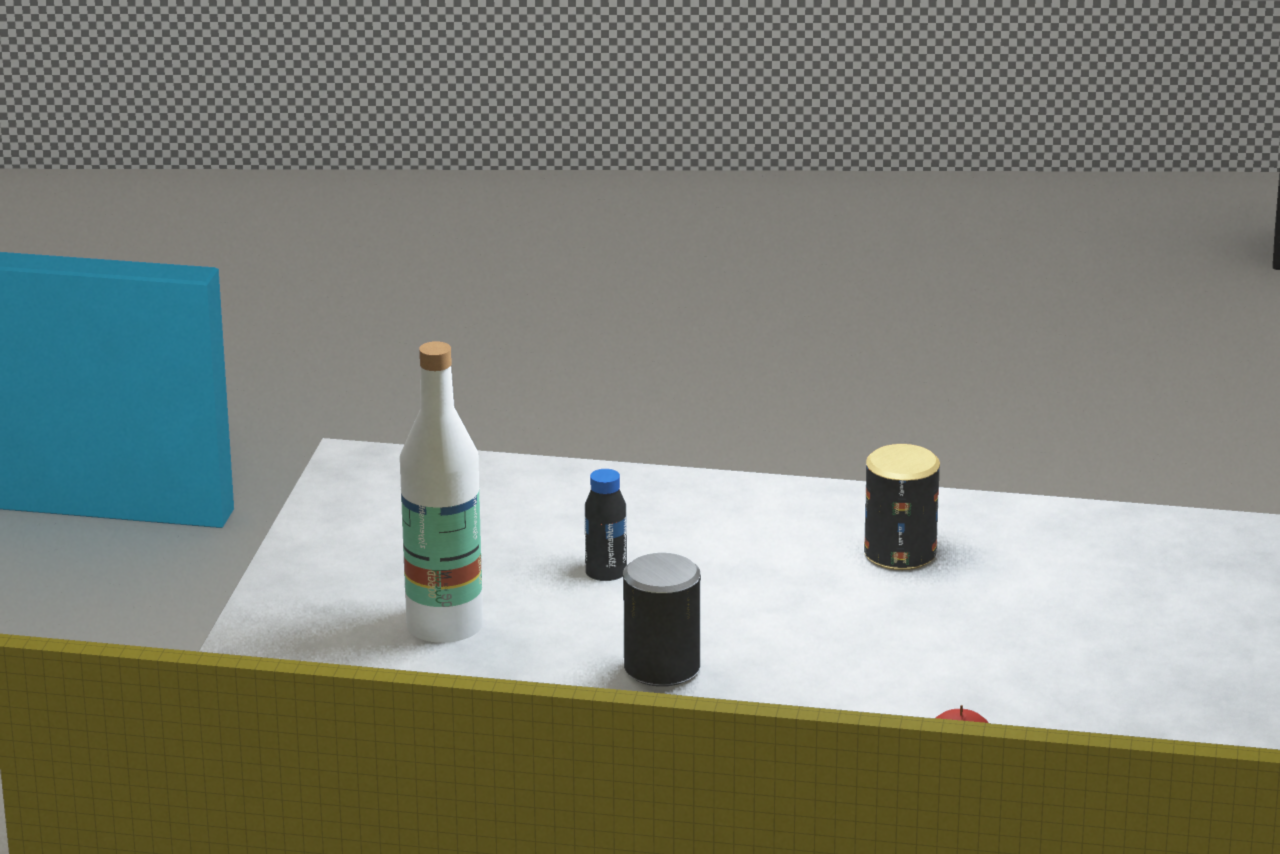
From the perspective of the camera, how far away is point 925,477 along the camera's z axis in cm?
354.7

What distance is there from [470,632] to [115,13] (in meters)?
2.907

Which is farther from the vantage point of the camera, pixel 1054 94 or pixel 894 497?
pixel 1054 94

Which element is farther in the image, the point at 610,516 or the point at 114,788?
the point at 610,516

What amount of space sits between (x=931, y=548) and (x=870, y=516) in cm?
7.2

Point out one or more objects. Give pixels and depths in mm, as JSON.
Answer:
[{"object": "bottle", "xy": [605, 527], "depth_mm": 3548}]

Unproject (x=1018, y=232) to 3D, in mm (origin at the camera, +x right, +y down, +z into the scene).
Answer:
(640, -329, 5993)

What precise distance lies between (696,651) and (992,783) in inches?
25.84

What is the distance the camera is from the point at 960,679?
3.400m

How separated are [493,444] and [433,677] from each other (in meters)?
2.463

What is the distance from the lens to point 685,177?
621.5 cm

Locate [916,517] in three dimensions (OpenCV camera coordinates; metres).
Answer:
(0.278, 0.091, 3.563)

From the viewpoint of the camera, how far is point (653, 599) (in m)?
3.344

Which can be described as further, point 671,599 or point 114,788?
point 671,599

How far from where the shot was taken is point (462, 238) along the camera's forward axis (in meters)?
5.983

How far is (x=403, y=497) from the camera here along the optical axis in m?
3.420

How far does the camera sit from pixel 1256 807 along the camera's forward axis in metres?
2.744

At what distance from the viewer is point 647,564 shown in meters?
3.380
